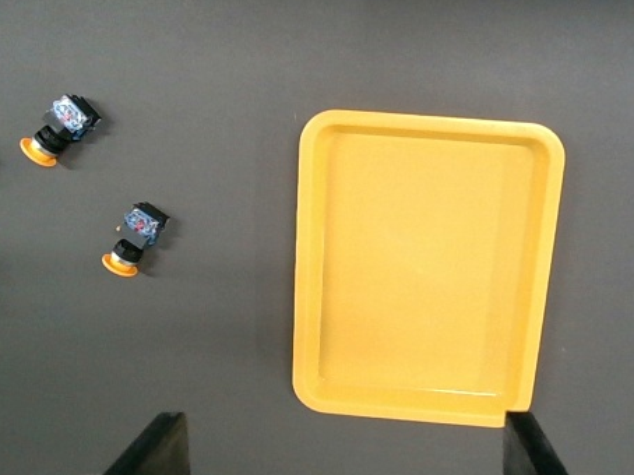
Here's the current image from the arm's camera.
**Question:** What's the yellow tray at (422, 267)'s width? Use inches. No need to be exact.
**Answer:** 11

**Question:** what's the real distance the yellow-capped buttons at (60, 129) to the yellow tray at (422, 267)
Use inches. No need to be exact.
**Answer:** 16

